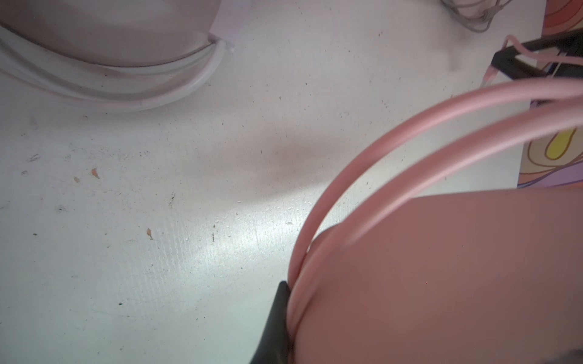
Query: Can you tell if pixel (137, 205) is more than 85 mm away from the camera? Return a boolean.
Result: true
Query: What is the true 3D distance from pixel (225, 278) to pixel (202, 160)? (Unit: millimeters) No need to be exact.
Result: about 127 mm
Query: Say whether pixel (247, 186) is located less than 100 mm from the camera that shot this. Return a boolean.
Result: false
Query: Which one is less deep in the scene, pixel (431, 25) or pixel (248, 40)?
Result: pixel (248, 40)
